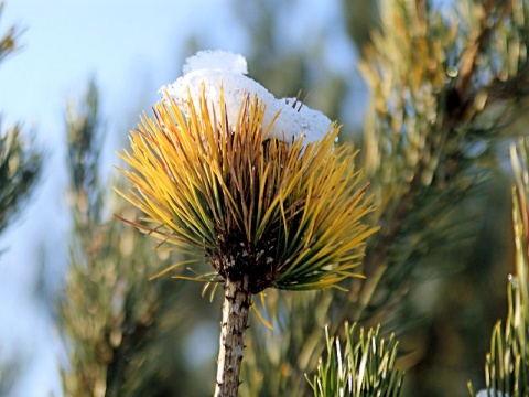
What distance separates point (240, 260) from the camera, in mm? Format: JSON
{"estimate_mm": 345}

Work out how far point (522, 213) is from the snow cap at pixel (240, 88). Report lengths in mm. Format: JSON
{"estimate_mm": 95}

How far does the camera sit from the snow cap, in mm? Format: JSON
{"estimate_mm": 357}

Estimate how far point (234, 275) lies from point (196, 89) in the physical scene. Report lengths in mm. Format: JSON
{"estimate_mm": 60}

Say the depth of point (234, 275). Report lengths in mm. Format: JSON
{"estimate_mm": 346}

What's the depth of point (522, 213) in this frame, in mm? Format: JSON
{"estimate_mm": 346}

